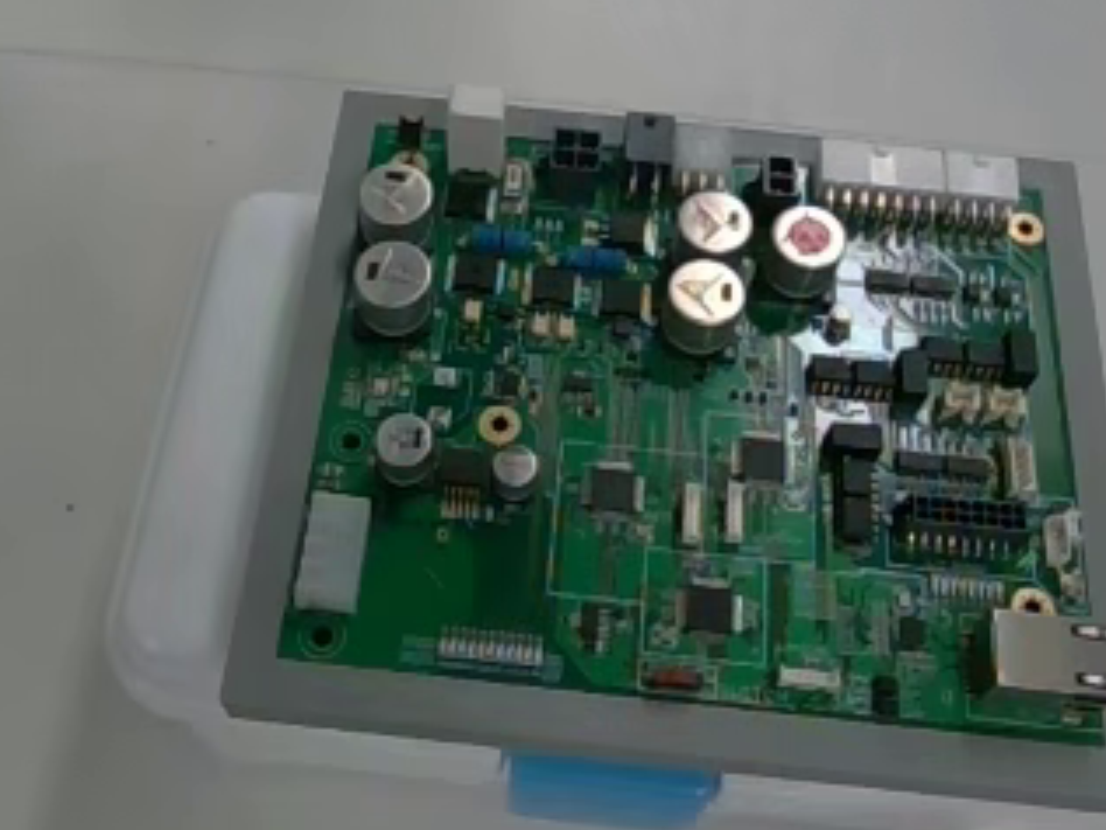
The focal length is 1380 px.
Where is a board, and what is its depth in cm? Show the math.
Location: (862, 495)
Edges: (328, 380), (1073, 456)
Size in pixels = √((1073 - 328)² + (456 - 380)²) = 749 px
True size ≈ 17.2 cm
Depth = focal length · true size / size in pixels = 1380 · 17.2 / 749 = 31.7 cm
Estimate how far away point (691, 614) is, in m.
0.294
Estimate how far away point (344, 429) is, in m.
0.314
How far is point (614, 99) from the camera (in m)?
0.550
